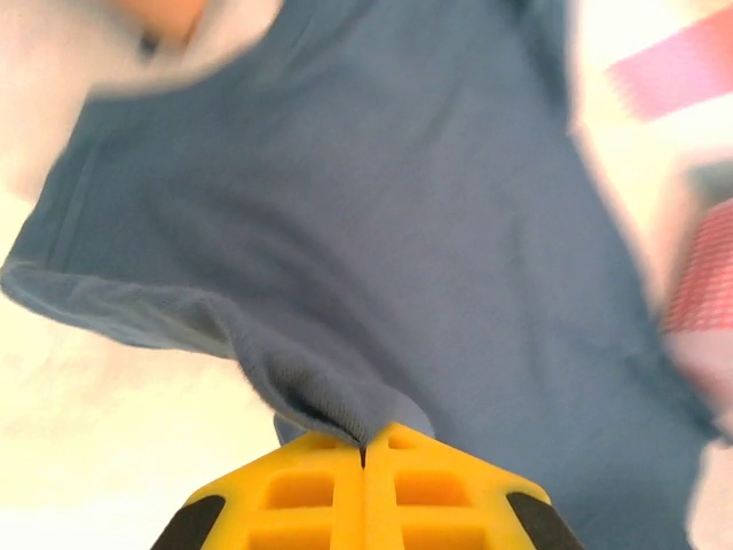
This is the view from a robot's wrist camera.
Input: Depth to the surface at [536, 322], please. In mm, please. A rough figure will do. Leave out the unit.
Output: 402
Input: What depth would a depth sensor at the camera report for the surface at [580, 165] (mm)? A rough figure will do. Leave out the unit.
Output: 444
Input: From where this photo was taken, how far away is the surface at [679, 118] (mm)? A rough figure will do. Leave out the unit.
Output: 477
